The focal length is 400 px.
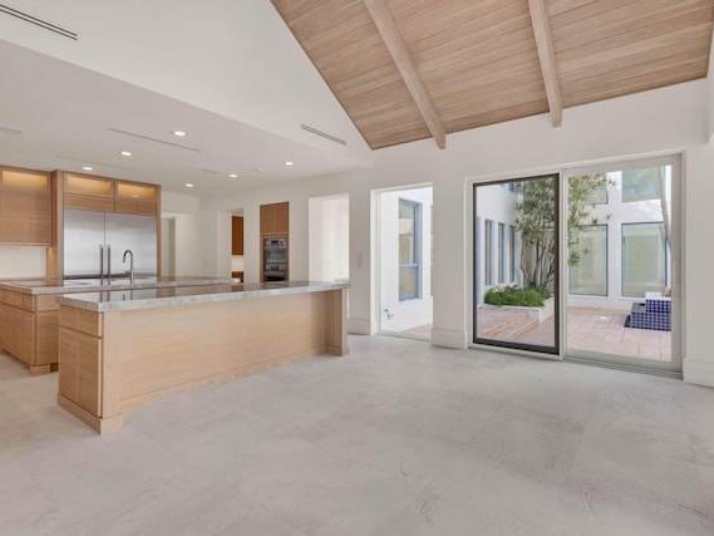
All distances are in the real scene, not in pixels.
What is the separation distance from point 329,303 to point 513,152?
112 inches

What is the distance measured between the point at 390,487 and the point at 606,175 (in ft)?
13.3

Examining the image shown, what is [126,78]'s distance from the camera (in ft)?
10.4

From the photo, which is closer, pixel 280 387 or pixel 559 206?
pixel 280 387

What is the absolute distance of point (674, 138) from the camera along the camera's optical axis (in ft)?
12.2

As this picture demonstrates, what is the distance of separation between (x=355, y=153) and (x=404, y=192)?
1729 millimetres

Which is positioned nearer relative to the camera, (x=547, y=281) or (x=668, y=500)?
(x=668, y=500)

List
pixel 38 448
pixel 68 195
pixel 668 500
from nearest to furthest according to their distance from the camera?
1. pixel 668 500
2. pixel 38 448
3. pixel 68 195

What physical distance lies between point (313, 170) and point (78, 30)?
353 cm

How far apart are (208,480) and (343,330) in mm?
2791

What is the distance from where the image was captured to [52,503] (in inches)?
77.5

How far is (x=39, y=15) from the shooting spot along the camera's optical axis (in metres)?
2.74

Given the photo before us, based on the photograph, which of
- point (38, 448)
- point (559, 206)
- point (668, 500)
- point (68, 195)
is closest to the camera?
point (668, 500)

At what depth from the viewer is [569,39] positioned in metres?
3.71

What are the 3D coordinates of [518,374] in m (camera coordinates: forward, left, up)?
(4.00, -1.64, -1.08)

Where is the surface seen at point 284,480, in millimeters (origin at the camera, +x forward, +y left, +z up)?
(2140, 379, -1115)

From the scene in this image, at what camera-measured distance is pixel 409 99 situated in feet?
16.2

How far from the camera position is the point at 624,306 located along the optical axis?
14.0 feet

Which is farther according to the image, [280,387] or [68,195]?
[68,195]

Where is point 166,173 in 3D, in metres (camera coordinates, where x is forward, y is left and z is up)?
(6.46, 2.98, 1.48)

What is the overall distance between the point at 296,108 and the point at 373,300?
293 cm

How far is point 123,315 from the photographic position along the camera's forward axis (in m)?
3.07

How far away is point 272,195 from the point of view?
7.38 m
